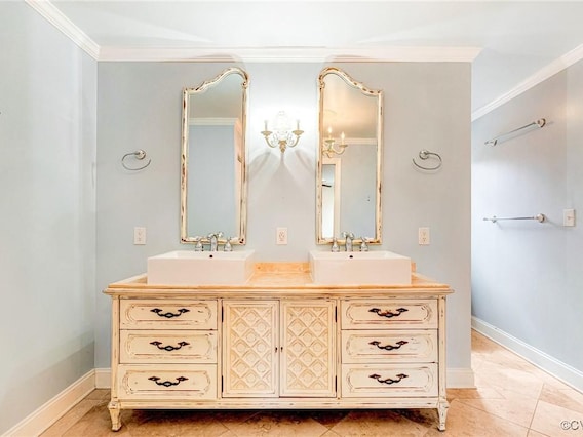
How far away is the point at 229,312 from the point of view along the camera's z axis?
1664 millimetres

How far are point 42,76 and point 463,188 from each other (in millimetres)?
2627

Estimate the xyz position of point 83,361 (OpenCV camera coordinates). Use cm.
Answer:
(-133, 92, 205)

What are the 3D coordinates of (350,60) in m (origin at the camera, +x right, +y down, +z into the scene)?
(0.41, -1.08, 2.16)

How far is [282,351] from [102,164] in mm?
1720

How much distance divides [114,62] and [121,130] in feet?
1.55

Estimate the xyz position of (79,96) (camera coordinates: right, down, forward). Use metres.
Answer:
(-1.34, -0.77, 2.03)

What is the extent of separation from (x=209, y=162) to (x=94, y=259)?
1.01 meters

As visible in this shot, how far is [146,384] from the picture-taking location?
165 centimetres

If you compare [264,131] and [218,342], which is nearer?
[218,342]

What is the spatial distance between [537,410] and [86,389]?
2.78m

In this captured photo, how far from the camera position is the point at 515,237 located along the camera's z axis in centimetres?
276

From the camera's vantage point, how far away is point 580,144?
7.02 ft

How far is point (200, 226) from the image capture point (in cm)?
216

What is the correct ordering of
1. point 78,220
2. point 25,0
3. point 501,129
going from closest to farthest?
point 25,0, point 78,220, point 501,129

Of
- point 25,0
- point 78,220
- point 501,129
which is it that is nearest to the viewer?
point 25,0

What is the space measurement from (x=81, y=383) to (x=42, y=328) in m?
0.53

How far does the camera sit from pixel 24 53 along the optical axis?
5.28 ft

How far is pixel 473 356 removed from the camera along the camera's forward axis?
2.62 metres

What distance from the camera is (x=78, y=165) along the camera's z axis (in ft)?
6.61

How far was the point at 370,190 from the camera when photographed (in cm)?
216

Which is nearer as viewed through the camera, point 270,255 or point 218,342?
point 218,342
